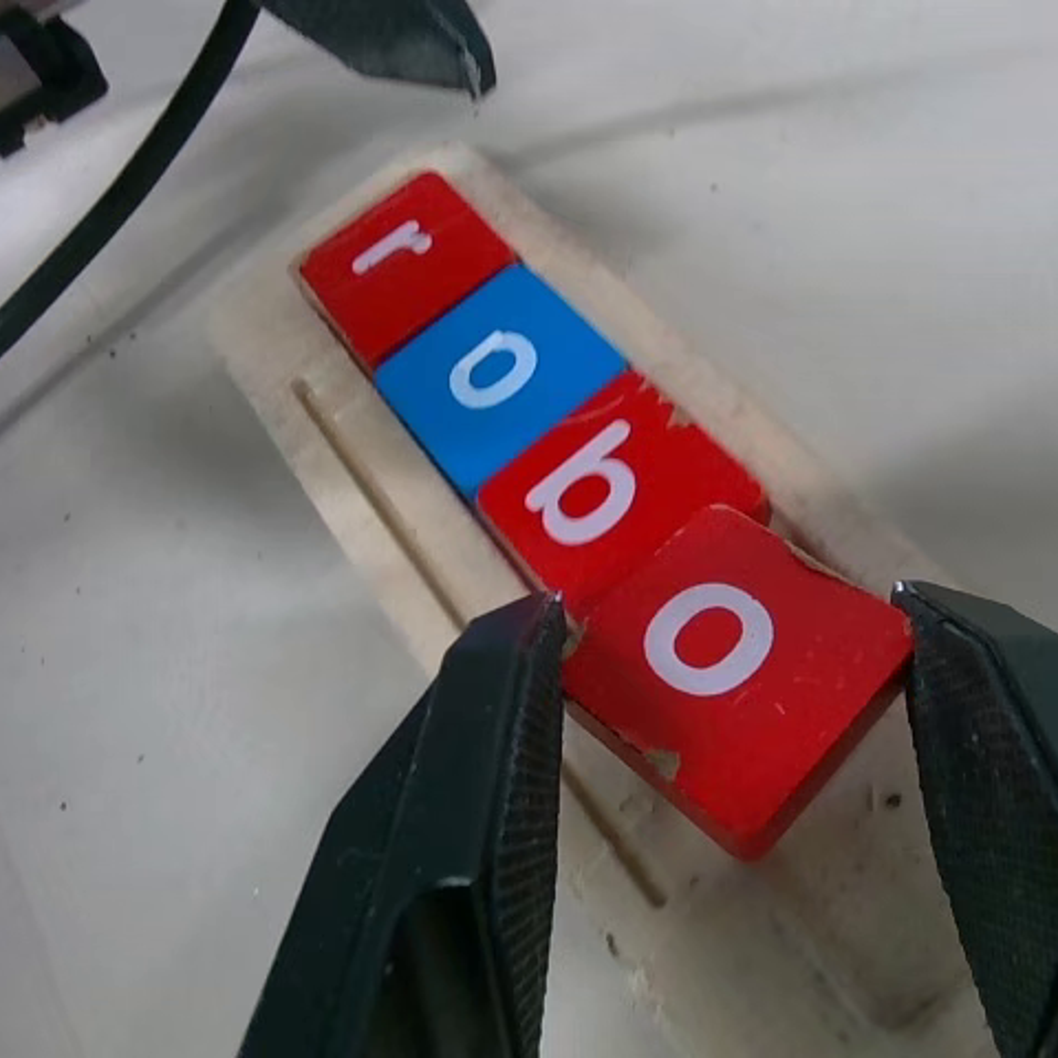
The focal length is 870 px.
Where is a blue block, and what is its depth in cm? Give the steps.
Pixel: (494, 373)
Endpoints: (417, 439), (571, 309)
Span in pixels = √((571 - 417)² + (439 - 309)²) = 202 px
Physical span ≈ 3.2 cm
Depth = focal length × physical span / span in pixels = 870 × 3.2 / 202 = 13.8 cm
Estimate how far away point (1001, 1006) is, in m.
0.07
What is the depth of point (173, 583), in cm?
15.0
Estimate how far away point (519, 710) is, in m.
0.07
